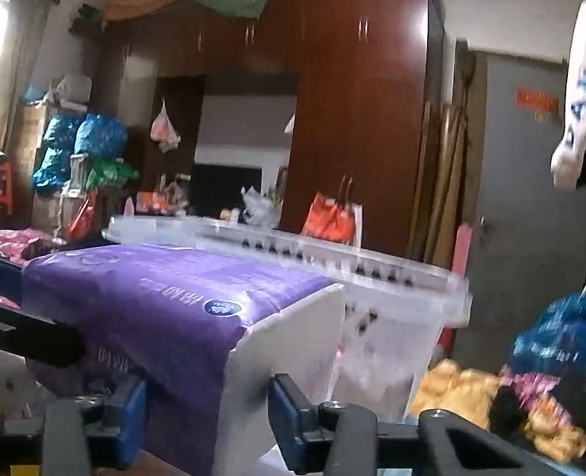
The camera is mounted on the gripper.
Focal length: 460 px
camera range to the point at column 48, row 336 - 152 millimetres.
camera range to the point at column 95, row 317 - 156 millimetres.
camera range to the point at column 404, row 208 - 2484 millimetres.
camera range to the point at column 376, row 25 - 2535 millimetres.
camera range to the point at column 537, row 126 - 2439 millimetres.
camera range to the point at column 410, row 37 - 2455 millimetres.
